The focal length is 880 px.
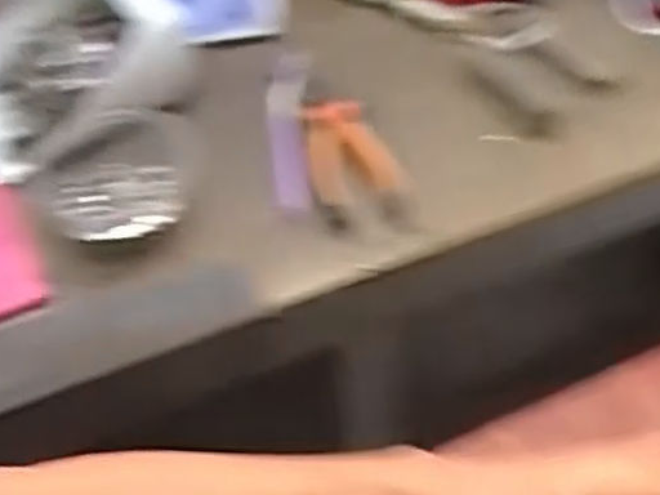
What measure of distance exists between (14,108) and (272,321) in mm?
266

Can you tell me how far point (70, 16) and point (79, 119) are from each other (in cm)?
10.0

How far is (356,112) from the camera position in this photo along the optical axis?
63.8cm

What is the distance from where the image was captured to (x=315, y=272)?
561 millimetres

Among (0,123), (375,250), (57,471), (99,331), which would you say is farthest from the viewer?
(0,123)

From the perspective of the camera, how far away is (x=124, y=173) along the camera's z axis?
0.611 metres

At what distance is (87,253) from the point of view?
57.9 cm

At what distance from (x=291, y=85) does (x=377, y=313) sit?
210mm

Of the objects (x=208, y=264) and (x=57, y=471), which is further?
(x=208, y=264)

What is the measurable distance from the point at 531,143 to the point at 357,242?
0.517 ft

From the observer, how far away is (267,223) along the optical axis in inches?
23.14

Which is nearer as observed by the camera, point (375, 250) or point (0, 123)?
point (375, 250)

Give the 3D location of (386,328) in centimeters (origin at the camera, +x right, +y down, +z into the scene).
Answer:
(4.1, 5.9, 64.0)

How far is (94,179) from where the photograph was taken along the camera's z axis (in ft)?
1.997

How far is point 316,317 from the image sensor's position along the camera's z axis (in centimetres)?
57.3

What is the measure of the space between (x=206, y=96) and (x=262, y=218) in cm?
12.2

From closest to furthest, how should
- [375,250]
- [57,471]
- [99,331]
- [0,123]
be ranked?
[57,471] < [99,331] < [375,250] < [0,123]

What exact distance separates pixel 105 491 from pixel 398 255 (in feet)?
0.872

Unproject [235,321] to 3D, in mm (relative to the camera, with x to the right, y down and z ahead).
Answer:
(-58, 46, 540)

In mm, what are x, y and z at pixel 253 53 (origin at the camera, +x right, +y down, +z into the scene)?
(-64, -161, 734)

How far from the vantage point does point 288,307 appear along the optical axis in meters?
0.554

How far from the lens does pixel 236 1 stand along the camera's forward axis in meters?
0.718

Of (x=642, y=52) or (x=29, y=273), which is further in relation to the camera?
(x=642, y=52)
